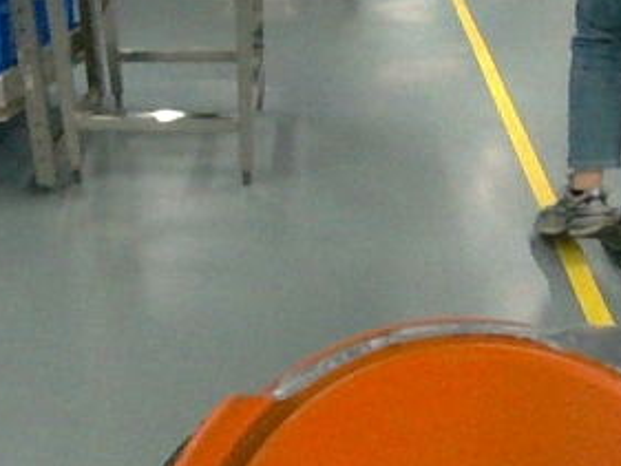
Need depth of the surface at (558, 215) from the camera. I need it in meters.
2.15 m
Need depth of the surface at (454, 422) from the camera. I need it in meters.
0.07 m
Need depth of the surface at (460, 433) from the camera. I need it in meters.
0.07 m
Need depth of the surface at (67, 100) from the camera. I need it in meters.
2.32 m
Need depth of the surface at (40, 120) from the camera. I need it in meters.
2.26 m
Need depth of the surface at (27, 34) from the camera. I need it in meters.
2.15 m
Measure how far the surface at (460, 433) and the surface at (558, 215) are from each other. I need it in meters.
2.16 m
